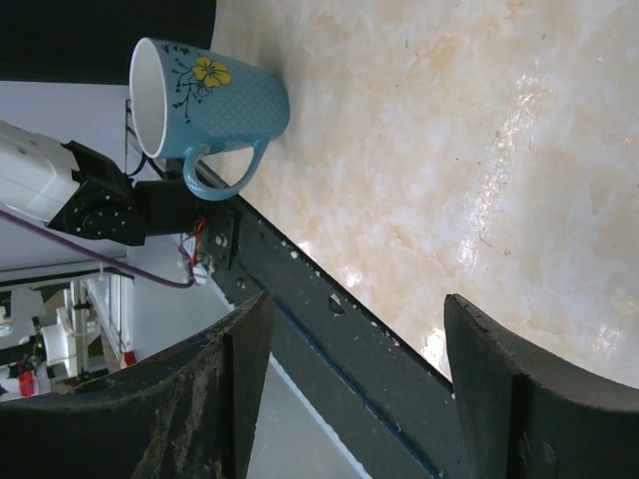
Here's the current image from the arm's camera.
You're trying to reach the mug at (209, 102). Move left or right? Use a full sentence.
The mug at (209, 102) lies to the gripper's left.
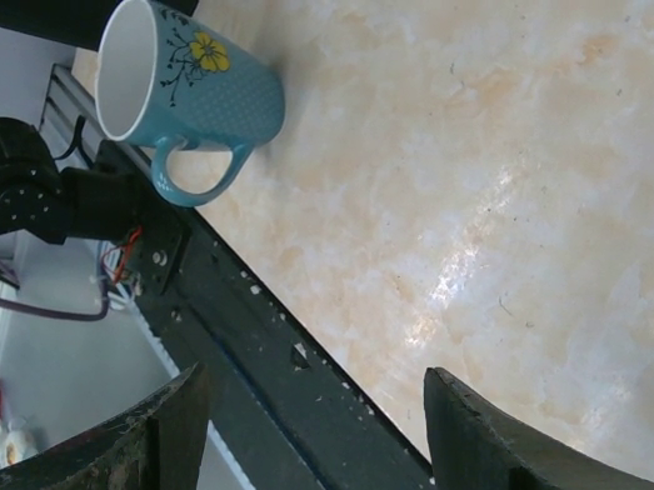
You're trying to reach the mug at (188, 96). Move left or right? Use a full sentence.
The mug at (188, 96) lies to the gripper's left.
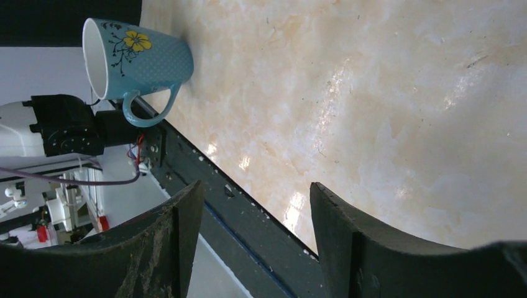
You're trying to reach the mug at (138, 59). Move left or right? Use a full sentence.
The mug at (138, 59) lies to the gripper's left.
